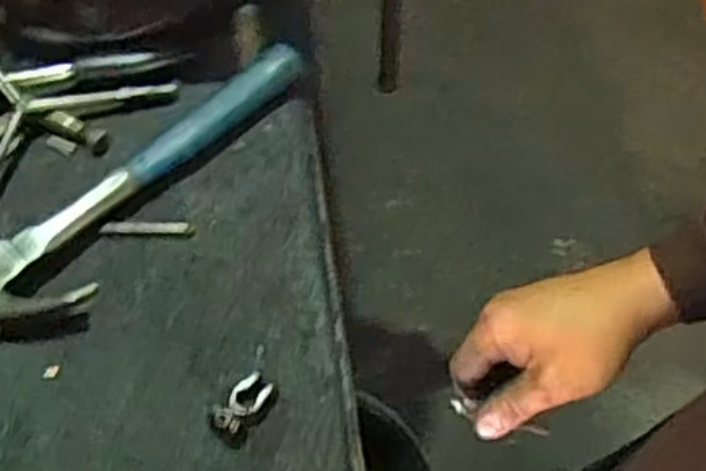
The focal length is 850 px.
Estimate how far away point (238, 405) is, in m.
0.606
